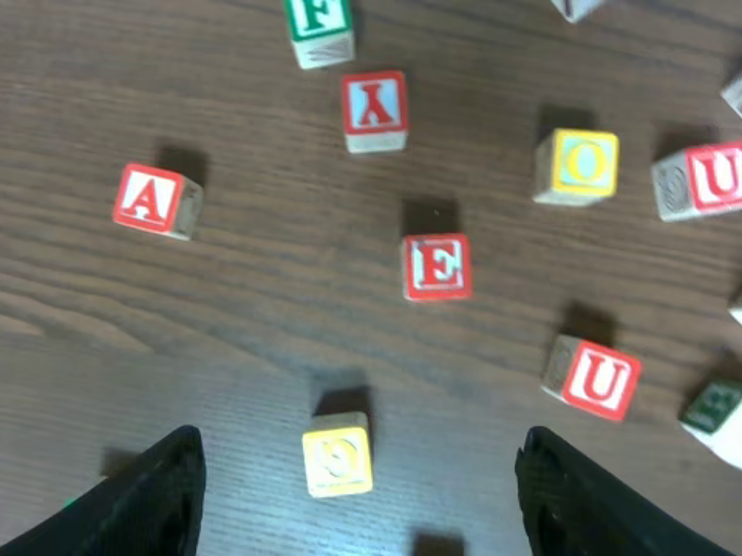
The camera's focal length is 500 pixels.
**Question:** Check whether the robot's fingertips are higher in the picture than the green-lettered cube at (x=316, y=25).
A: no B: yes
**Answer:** A

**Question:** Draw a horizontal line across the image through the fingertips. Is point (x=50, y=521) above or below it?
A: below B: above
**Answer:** A

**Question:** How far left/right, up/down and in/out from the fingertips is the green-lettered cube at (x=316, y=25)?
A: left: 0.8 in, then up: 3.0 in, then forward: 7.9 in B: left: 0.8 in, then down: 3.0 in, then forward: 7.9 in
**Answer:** A

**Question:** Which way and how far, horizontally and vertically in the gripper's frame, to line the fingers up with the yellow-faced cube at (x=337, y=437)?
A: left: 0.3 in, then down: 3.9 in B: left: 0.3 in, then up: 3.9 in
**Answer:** A

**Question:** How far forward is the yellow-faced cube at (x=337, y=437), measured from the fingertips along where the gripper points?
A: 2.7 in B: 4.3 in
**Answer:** B

